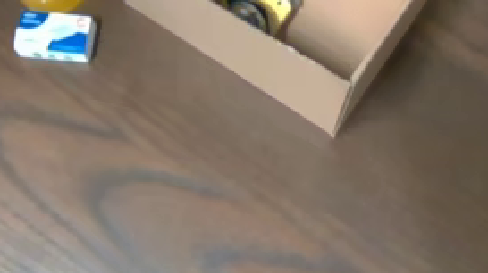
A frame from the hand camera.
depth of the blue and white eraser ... 41.9 centimeters
